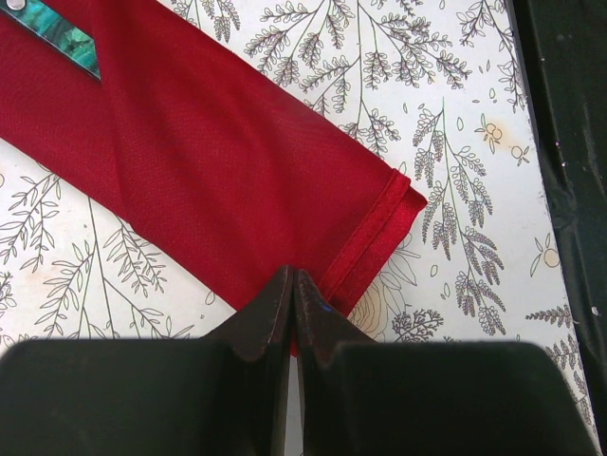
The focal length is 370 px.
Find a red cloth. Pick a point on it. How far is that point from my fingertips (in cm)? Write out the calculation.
Where the fingertips would meet: pixel (292, 276), depth ~ 14.9 cm
Red cloth: pixel (220, 168), depth ~ 15.0 cm
Ahead = object depth - fingertip depth = 15.0 - 14.9 = 0.1 cm
Right of the fingertips ~ -2.9 cm
Down from the fingertips ~ -4.3 cm
Straight-line distance = sqrt(ahead**2 + right**2 + down**2) = sqrt(0.1**2 + (-2.9)**2 + (-4.3)**2) = 5.2 cm
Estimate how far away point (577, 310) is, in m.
0.170
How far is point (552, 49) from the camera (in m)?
0.184
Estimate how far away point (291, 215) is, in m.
0.148
